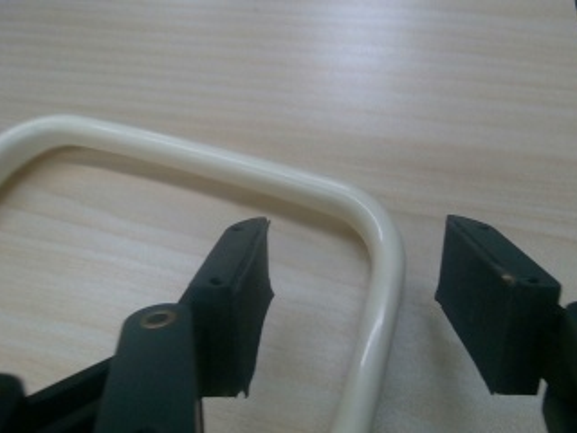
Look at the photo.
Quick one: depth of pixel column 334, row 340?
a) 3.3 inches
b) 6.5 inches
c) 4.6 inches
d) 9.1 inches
c) 4.6 inches

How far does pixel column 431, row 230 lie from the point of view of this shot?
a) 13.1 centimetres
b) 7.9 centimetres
a) 13.1 centimetres

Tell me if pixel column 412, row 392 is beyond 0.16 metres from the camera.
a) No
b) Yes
a) No

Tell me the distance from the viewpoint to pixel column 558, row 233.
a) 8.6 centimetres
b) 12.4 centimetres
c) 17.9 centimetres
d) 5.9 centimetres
b) 12.4 centimetres

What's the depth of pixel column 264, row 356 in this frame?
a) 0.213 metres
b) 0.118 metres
b) 0.118 metres

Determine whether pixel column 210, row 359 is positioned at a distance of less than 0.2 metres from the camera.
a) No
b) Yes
b) Yes

